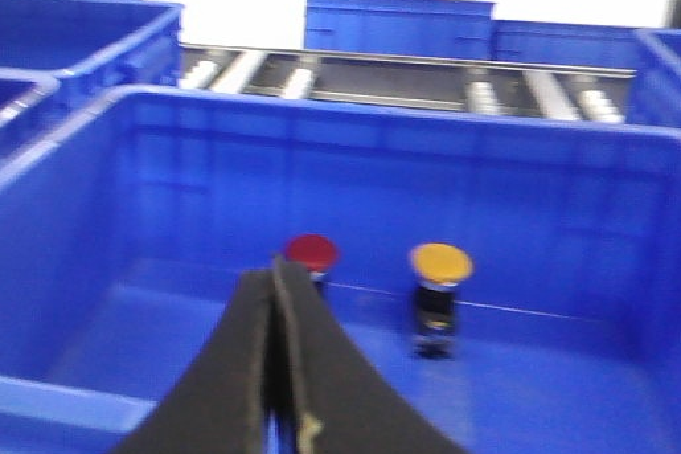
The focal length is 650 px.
Could you check which is nearer to the camera, the yellow button or the roller conveyor? Format: JSON
=> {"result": "yellow button"}
